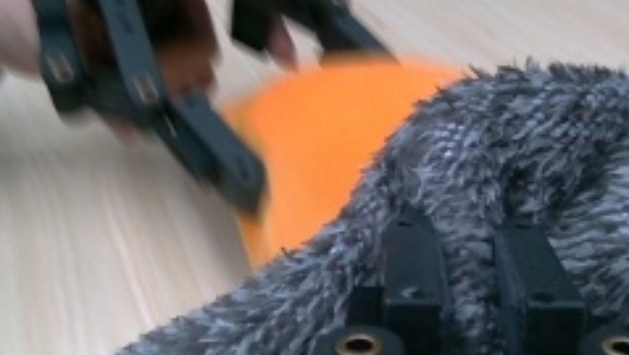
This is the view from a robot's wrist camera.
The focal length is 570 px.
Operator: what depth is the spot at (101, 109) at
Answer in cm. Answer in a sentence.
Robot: From the lens, the spot at (101, 109) is about 18.4 centimeters away.
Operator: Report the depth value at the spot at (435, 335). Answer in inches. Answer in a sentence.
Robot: The spot at (435, 335) has a depth from the camera of 2.7 inches.
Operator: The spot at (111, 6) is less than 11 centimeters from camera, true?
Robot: nope
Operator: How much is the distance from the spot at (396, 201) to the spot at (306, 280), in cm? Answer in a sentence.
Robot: The direct distance between the spot at (396, 201) and the spot at (306, 280) works out to 2.0 centimeters.
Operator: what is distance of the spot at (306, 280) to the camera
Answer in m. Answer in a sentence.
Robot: The spot at (306, 280) appears at a camera distance of 0.086 meters.
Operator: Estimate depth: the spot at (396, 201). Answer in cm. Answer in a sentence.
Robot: Looking through the camera, the spot at (396, 201) is about 9.2 centimeters away.
